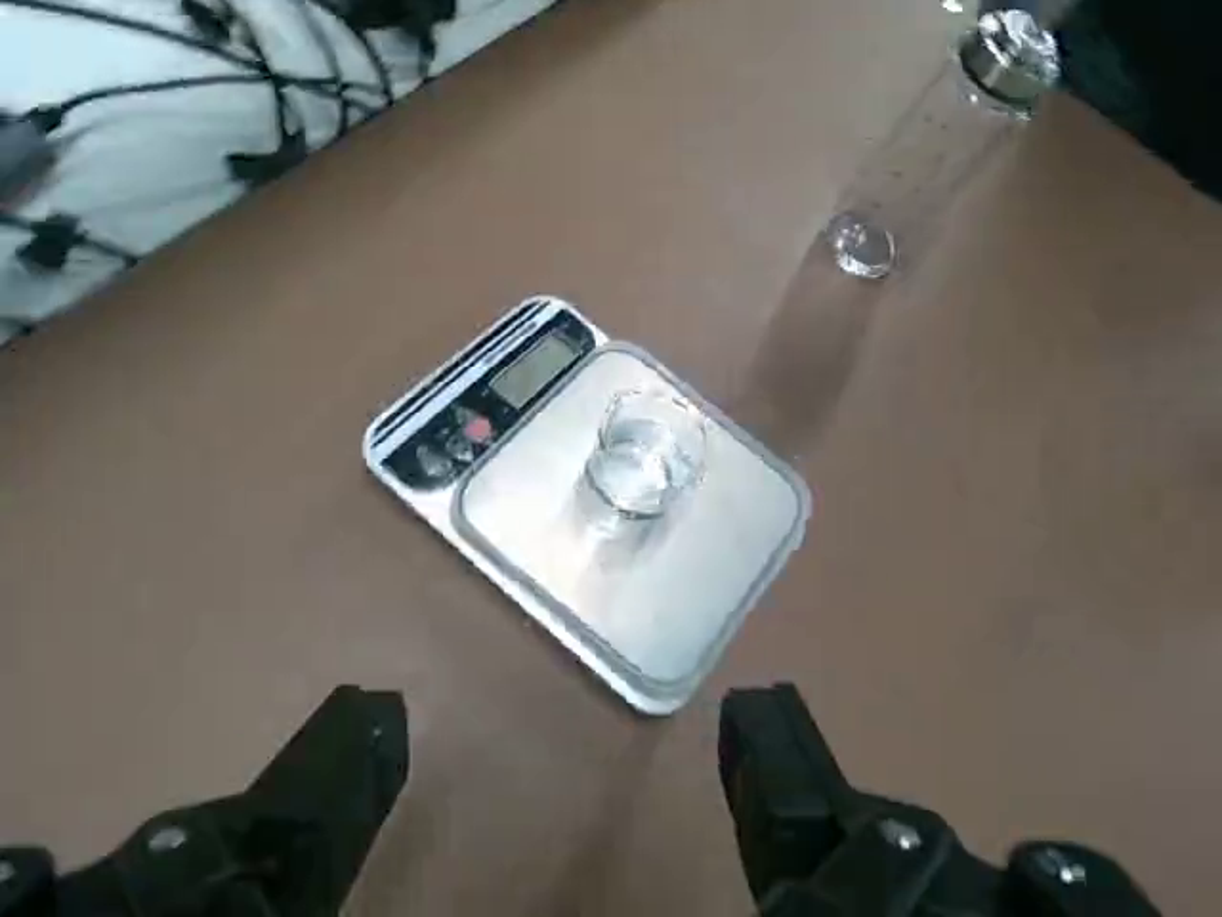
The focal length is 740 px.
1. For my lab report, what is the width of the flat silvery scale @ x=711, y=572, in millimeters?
201 millimeters
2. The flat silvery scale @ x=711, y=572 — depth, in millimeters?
368 millimeters
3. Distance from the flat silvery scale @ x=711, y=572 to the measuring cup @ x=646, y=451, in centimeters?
7.0 centimeters
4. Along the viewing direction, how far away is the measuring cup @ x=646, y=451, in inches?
15.1 inches
